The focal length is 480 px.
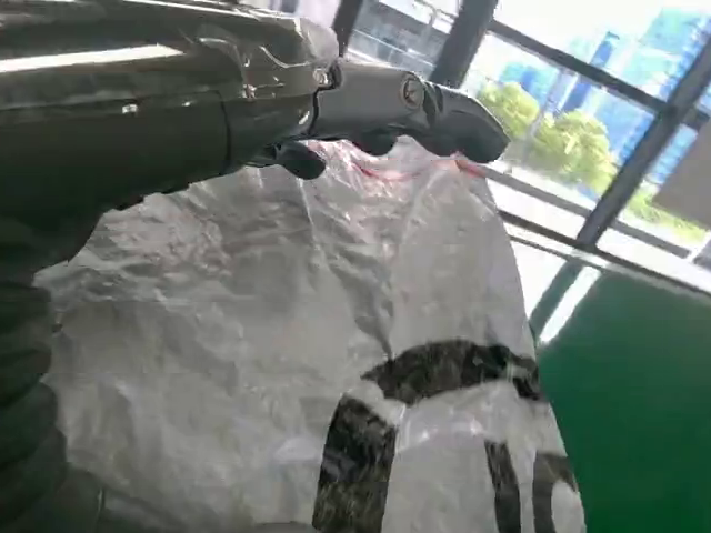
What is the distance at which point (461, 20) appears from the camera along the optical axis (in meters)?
2.593

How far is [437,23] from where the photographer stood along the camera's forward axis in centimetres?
263.1

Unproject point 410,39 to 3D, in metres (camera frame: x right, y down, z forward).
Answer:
(0.313, -1.286, 2.673)

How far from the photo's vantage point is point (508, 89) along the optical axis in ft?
9.271

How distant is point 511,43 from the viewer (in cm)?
270.8

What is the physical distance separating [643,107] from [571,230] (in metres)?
0.870

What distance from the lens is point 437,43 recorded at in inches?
105.47

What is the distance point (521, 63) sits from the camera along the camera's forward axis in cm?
275.2

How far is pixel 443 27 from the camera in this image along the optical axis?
2.638 metres

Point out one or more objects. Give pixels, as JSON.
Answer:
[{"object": "bag", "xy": [322, 332]}]

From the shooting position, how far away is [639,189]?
302.3 cm

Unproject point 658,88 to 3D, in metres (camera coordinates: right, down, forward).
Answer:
(1.818, -1.072, 2.746)
